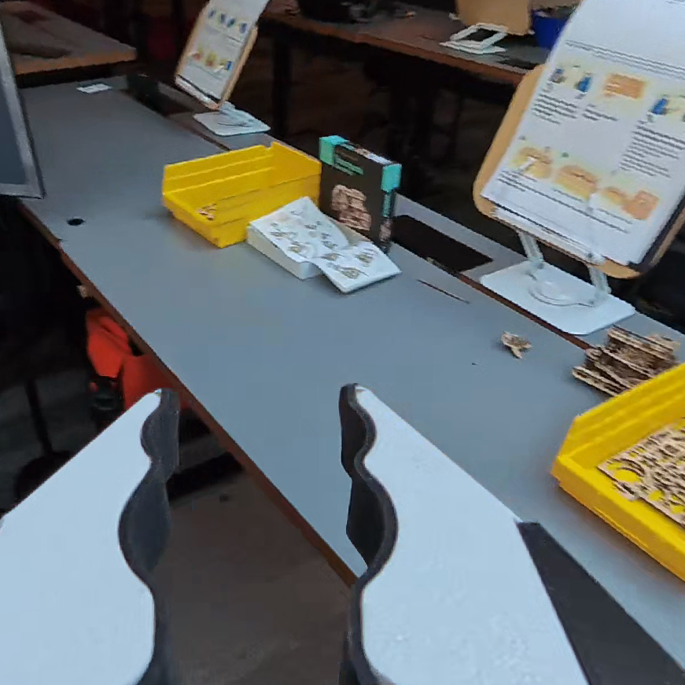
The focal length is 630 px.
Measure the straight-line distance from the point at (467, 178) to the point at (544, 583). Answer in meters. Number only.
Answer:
3.96
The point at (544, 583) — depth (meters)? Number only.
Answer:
0.08
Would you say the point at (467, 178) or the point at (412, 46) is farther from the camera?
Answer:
point at (467, 178)
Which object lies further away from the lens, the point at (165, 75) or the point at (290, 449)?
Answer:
point at (165, 75)
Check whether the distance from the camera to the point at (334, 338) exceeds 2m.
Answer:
nope
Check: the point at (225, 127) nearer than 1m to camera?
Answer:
nope
